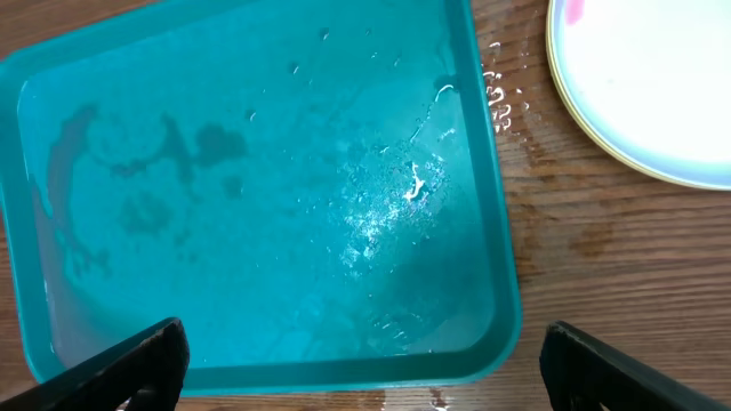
gripper advance to level with the turquoise tray located at (252, 186) ... 7.5 inches.
the turquoise tray located at (252, 186) side relative to gripper (left/right) ... Left.
